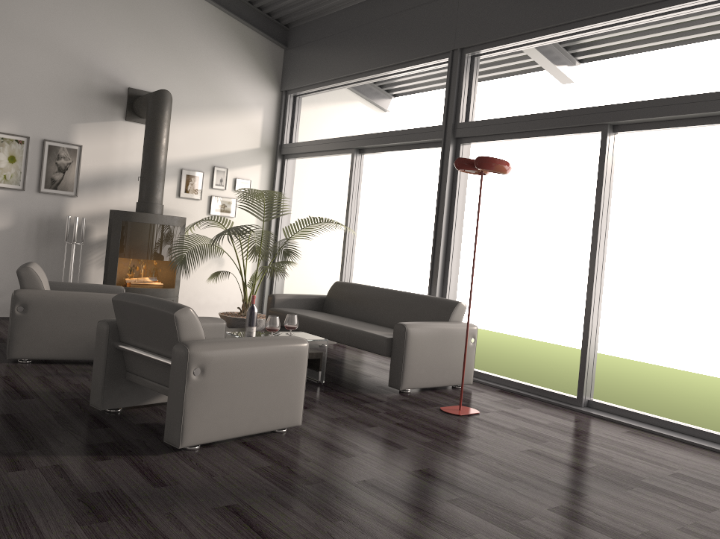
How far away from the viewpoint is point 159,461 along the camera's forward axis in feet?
10.3

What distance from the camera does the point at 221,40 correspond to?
823 centimetres

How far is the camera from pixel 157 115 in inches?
282

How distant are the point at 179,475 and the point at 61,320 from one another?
2.49 meters

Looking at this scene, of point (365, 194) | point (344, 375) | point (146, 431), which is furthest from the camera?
point (365, 194)

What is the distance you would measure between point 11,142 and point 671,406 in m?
6.85

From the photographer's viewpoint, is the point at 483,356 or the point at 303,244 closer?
the point at 483,356

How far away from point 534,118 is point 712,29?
2.18 meters

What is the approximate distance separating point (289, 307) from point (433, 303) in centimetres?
164

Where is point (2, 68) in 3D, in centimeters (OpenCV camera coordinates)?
(-370, -209, 677)

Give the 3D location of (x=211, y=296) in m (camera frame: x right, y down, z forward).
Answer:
(-1.89, 0.34, 8.46)

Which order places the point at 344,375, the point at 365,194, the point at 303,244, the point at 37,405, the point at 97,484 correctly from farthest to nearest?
the point at 365,194 → the point at 303,244 → the point at 344,375 → the point at 37,405 → the point at 97,484

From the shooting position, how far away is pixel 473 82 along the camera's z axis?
631cm

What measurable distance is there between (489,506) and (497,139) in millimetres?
3750

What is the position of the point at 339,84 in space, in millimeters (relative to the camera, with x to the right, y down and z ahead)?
(-243, -2230, 7890)

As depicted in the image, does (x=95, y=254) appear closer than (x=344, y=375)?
No

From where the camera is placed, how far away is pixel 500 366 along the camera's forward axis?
22.5 feet

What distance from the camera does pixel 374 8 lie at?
7.28 meters

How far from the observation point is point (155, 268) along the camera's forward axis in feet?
25.0

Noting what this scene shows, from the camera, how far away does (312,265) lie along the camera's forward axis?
9366mm

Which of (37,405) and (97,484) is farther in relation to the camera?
(37,405)

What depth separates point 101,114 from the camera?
292 inches

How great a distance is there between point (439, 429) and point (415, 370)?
988 millimetres
